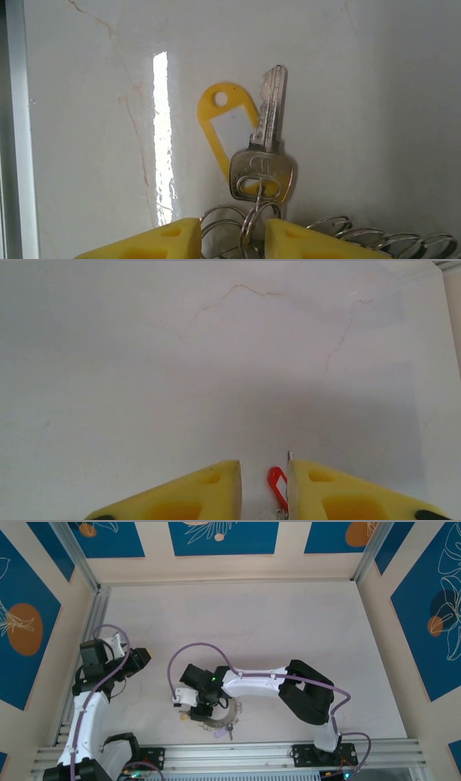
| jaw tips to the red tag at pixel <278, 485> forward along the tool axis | 164 millimetres |
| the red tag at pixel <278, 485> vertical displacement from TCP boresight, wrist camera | down 181 millimetres |
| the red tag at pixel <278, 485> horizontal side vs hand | right |
